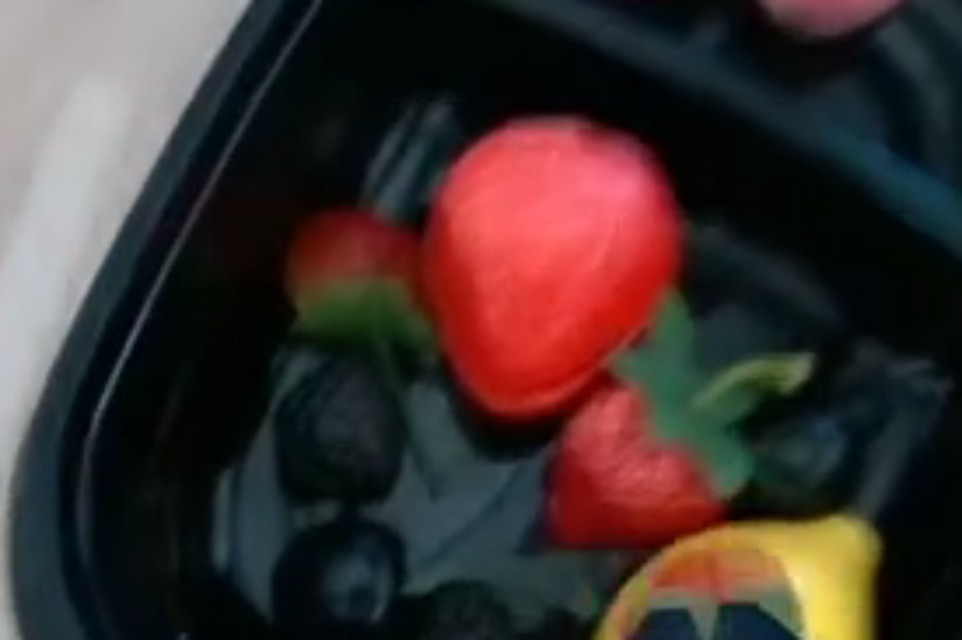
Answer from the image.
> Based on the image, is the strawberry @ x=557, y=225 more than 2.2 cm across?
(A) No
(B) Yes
B
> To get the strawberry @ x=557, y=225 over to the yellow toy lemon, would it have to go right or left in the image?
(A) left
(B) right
B
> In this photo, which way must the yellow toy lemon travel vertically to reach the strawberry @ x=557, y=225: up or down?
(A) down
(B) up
B
